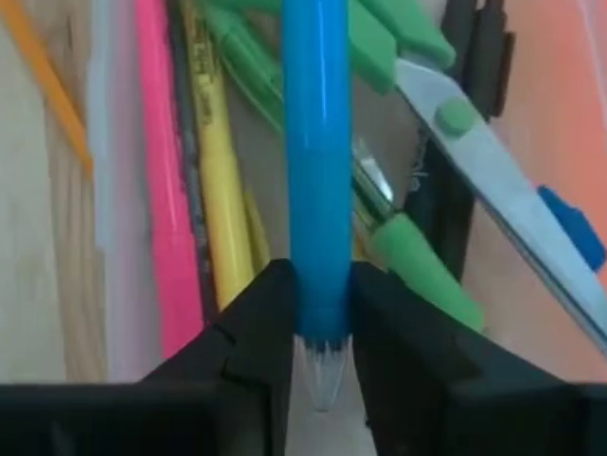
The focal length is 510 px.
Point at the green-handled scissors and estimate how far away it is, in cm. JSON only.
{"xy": [391, 27], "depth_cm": 14.1}
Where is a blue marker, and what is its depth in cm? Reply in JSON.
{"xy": [316, 21], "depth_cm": 9.5}
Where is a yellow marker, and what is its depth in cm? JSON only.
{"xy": [218, 161], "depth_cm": 14.5}
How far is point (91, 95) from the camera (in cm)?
16.3
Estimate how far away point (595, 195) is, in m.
0.133
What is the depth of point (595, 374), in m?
0.144
